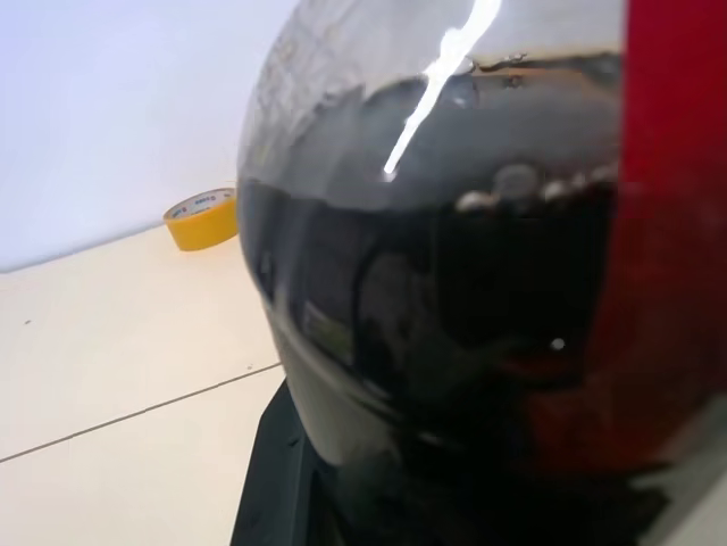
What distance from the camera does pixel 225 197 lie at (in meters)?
0.50

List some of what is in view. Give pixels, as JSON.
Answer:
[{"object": "bottle", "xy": [454, 286]}]

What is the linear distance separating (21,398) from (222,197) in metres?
0.27

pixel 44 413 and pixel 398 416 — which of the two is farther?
pixel 44 413

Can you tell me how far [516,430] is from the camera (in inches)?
3.11

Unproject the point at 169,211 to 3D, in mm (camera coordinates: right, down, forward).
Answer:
(-212, -70, 491)

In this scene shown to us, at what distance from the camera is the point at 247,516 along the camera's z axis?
6.1 cm

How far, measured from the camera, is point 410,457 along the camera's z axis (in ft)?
0.23

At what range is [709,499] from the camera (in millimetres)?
118

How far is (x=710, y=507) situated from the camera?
0.387 feet

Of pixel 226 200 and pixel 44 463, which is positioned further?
pixel 226 200

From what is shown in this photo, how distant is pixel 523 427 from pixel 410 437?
2.2 centimetres

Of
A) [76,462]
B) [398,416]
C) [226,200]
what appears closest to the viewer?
[398,416]

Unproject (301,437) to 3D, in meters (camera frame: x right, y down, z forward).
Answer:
(-0.009, 0.024, 0.066)

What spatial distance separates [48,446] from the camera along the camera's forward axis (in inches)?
9.97

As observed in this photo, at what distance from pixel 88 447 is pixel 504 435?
253 mm

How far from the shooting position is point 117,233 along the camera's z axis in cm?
56.6

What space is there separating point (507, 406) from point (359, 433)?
0.03 metres
